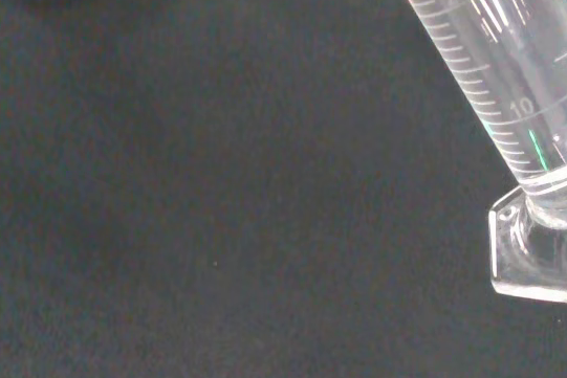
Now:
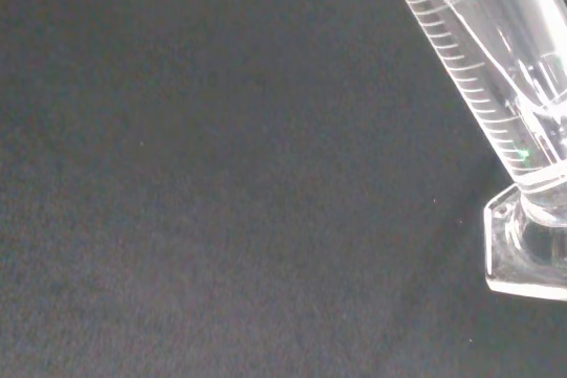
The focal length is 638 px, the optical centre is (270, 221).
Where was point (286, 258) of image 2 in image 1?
out of view
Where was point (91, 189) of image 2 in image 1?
[164, 313]
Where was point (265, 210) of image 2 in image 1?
[351, 335]
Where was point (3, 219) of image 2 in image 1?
[76, 347]
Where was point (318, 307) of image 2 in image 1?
out of view
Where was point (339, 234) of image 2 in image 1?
[441, 363]
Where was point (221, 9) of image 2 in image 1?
[291, 132]
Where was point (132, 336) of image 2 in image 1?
out of view
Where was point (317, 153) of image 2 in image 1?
[404, 269]
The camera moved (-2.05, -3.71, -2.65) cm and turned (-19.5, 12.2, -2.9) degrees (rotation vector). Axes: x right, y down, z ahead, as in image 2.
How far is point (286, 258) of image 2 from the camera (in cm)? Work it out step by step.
In image 1: out of view, so can't triangulate
Estimated depth ≈ 28.8 cm
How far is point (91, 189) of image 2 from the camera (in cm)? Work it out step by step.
In image 1: (164, 313)
Lens distortion: small
With the camera's turn undone = (164, 313) rotated by (19.5, -12.2, 2.9) degrees = (14, 82)
Parallax in y = 82 - 189 = -107 px
Pixels from centre = 82 - 221 = -139 px
Depth = (focal length × move down - pixels from centre × move ahead) / parallax = (638 × (-3.71) - (-139) × (-2.65)) / (-107) = (-2366.98 - 368.35) / (-107) = -2735.33 / (-107) = 25.6 cm
